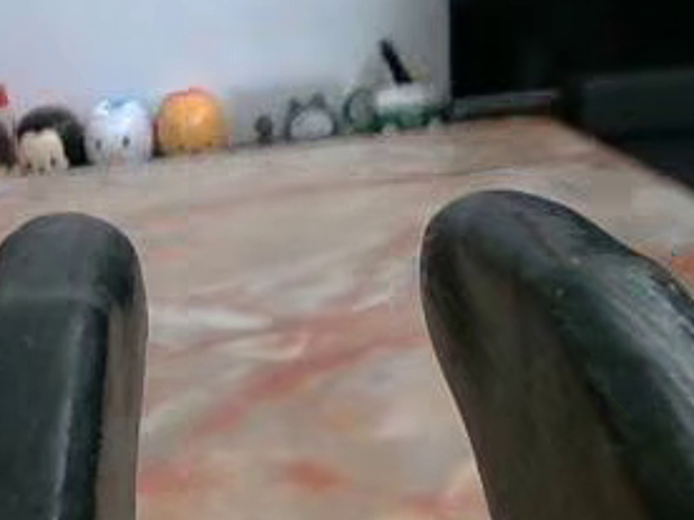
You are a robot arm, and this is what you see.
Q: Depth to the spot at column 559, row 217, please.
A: 9 centimetres.
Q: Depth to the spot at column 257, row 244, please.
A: 64 centimetres.
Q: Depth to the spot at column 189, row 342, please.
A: 49 centimetres.
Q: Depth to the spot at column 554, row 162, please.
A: 82 centimetres.
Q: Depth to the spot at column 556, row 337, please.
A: 8 centimetres.
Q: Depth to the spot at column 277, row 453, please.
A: 38 centimetres.
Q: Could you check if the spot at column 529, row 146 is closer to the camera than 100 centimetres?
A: Yes.
